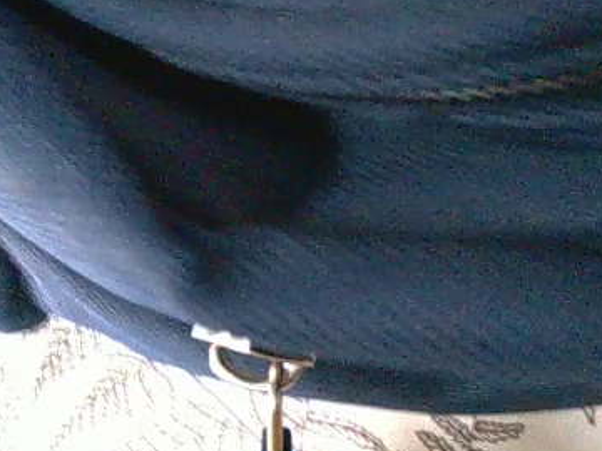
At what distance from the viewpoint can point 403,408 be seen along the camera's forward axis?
10.8 centimetres

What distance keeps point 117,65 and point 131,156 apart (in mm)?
15

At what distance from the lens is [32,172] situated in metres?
0.092

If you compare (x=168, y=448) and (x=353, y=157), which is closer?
(x=353, y=157)

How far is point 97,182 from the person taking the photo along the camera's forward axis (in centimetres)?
9.1

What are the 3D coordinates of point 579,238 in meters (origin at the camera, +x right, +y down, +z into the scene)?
(0.037, 0.002, 0.088)

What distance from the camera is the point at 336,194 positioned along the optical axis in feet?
0.318

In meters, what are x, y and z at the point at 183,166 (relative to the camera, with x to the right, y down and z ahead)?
(-0.017, -0.009, 0.095)

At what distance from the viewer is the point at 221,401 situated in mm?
124

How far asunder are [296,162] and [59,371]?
0.079 metres

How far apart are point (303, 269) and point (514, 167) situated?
0.105 ft

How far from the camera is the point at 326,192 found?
0.097 meters

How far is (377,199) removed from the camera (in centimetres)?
9.6

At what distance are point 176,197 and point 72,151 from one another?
0.016 metres

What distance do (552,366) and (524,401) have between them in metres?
0.019

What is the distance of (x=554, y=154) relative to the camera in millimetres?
90

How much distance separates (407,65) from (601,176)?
0.097 ft

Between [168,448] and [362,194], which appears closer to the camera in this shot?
[362,194]

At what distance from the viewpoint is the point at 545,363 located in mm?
86

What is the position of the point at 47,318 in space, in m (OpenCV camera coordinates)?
(-0.057, 0.021, 0.144)
